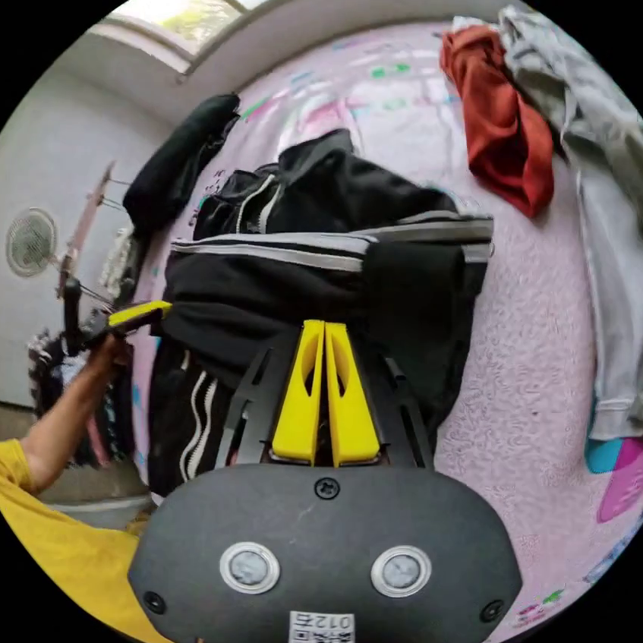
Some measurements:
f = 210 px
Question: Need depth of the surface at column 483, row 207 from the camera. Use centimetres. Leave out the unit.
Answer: 12.7

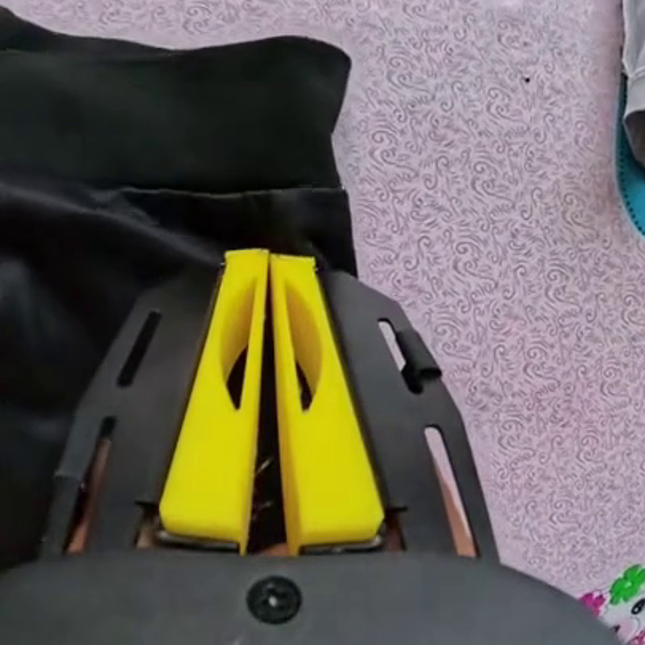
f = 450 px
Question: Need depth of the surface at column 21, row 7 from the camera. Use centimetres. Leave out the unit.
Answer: 14.8

